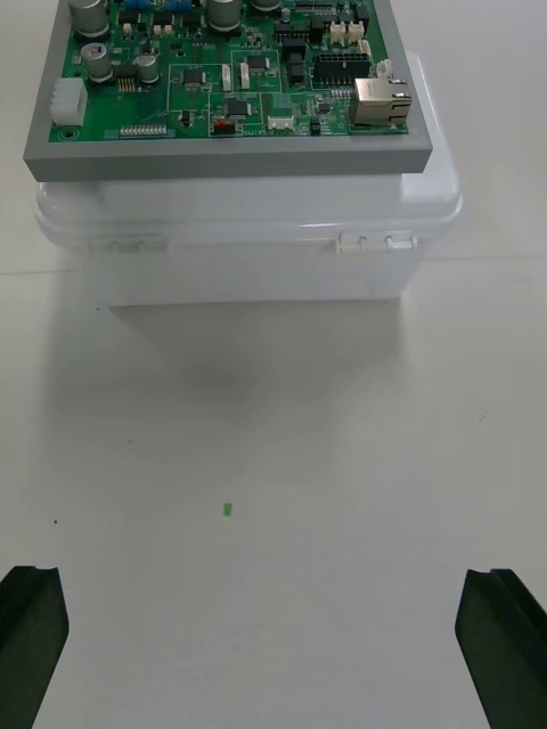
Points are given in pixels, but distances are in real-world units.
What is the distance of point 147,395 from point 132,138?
17.5cm

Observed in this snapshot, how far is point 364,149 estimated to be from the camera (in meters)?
0.211

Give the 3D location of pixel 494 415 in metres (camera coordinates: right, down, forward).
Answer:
(0.166, 0.036, 0.327)

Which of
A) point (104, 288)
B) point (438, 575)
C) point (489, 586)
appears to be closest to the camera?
point (489, 586)

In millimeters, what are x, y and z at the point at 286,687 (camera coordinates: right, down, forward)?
(11, 187, 258)

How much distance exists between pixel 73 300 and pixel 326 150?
23.8 centimetres

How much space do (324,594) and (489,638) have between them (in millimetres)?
212

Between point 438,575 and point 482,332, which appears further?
point 482,332

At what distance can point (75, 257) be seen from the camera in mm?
284

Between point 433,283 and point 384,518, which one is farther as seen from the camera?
point 433,283

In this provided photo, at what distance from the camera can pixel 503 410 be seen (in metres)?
0.328

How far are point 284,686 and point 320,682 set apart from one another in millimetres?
21

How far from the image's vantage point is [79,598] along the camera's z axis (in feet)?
0.894

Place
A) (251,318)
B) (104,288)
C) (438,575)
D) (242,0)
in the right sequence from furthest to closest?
(251,318)
(104,288)
(438,575)
(242,0)

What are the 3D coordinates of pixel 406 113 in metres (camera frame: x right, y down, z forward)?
(0.066, -0.121, 0.212)

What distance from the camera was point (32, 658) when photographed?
3.12 inches

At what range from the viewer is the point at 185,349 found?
342 mm

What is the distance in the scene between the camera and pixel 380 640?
0.882ft

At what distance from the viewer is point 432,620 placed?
274 millimetres

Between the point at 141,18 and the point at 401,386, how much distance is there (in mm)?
284

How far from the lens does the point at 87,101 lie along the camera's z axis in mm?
220

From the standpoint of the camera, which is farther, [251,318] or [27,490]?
[251,318]

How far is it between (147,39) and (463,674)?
40.3 centimetres
